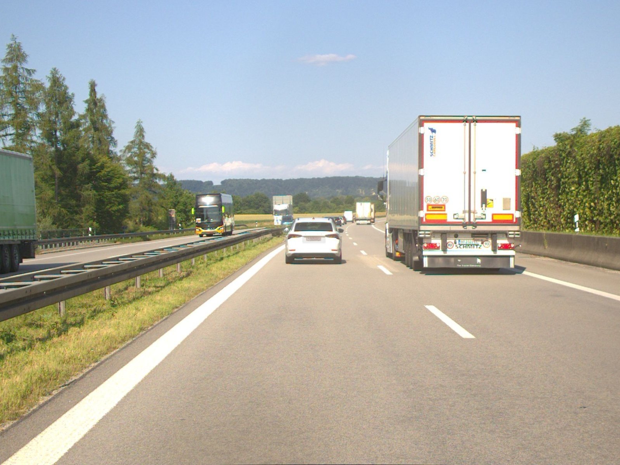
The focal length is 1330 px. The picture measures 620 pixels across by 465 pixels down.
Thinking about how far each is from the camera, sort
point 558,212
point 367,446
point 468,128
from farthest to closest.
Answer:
point 558,212, point 468,128, point 367,446

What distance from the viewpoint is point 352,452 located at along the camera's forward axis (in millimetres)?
8607

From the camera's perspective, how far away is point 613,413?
33.3 ft

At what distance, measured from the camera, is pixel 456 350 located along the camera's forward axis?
14813 mm

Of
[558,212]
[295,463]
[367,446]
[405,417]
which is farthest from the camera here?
[558,212]

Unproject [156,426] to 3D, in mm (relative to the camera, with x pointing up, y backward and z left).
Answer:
(-1368, -9424, 1089)

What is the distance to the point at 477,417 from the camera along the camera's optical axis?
998 cm

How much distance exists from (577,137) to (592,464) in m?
45.6

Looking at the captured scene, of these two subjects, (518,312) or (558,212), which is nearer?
(518,312)

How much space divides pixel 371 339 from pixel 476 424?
6.74 metres

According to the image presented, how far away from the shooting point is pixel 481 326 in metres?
17.9

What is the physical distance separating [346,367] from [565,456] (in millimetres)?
4973

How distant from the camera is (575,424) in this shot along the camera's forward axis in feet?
31.6

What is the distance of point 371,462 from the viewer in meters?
8.17

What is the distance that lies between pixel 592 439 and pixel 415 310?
11952 mm

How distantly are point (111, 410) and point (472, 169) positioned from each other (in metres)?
23.3

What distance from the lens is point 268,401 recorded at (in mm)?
10790

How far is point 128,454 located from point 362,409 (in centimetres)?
249

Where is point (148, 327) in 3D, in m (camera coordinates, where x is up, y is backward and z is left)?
(-1.23, -17.27, 2.09)

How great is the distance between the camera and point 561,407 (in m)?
10.5

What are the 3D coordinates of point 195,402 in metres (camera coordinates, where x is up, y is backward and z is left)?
(-1.36, -10.69, 0.92)

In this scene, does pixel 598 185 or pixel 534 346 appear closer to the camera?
pixel 534 346

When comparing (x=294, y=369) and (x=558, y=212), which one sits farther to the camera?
(x=558, y=212)
